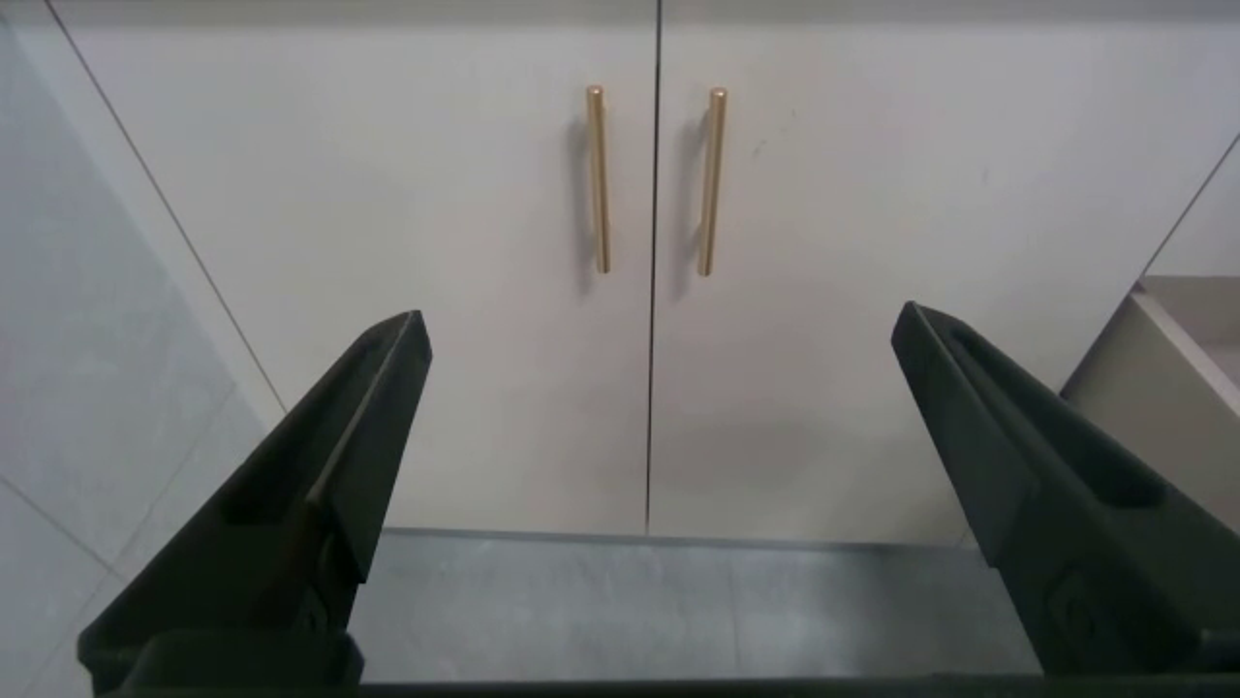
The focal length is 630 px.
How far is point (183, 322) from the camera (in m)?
0.566
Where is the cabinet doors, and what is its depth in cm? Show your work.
Location: (874, 231)
Edges: (659, 272), (1140, 272)
Apparent span = 1140 − 659 = 481 px
Real span ≈ 37.4 cm
Depth = focal length × real span / apparent span = 630 × 37.4 / 481 = 49.0 cm
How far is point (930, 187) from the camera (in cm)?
43.8
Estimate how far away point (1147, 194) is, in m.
0.436
